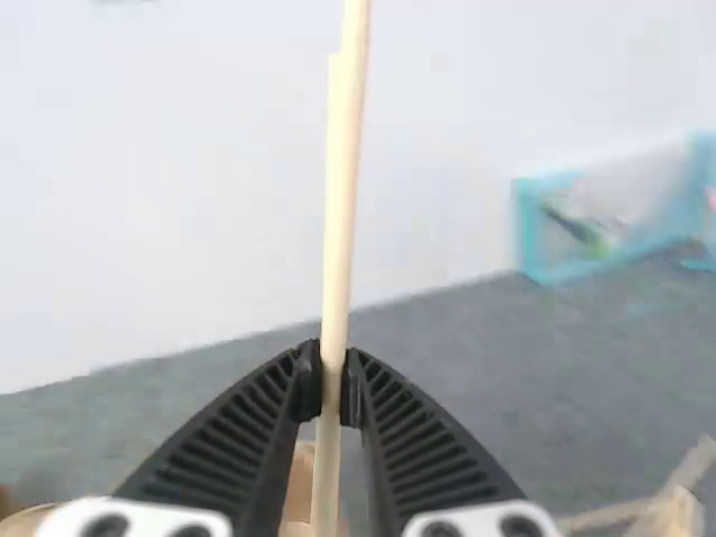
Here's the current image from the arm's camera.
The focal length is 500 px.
measured depth of the spot at pixel x=609, y=371: 488 mm
the spot at pixel x=114, y=478 camera distance: 458 mm
the spot at pixel x=153, y=27 or the spot at pixel x=397, y=156 farther away: the spot at pixel x=397, y=156
